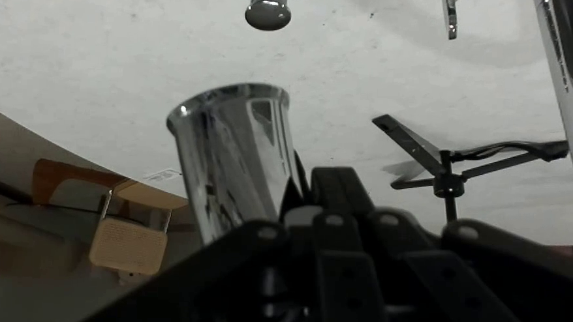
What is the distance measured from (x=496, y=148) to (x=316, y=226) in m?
0.74

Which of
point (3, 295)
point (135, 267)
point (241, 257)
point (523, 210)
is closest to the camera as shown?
point (241, 257)

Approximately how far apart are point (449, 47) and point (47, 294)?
16.482ft

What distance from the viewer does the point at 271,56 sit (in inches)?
22.65

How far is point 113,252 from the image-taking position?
262.4 cm

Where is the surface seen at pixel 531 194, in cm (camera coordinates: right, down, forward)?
(49.0, 6.7, 101.5)

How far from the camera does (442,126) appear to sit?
745 millimetres

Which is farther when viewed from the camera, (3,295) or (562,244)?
(3,295)

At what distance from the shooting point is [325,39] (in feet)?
1.78

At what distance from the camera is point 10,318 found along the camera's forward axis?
436.0 centimetres

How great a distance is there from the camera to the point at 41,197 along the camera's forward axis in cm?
353.1

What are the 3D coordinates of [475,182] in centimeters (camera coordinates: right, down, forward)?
(36.0, 4.1, 95.8)

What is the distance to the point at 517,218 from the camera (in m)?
1.18

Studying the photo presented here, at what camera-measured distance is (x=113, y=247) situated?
262.5cm

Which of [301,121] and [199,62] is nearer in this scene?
[199,62]

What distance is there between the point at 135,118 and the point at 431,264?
0.70m

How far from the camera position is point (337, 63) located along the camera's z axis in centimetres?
58.9

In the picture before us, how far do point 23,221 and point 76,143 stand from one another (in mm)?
3861

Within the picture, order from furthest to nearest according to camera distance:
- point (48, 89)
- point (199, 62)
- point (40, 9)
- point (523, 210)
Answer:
point (523, 210) > point (48, 89) > point (199, 62) > point (40, 9)

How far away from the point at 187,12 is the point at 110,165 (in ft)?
1.80

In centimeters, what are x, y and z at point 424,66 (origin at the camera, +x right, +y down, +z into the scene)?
(16.5, -11.4, 59.2)

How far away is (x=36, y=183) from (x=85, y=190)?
1.236 feet

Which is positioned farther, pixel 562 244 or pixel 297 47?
pixel 562 244
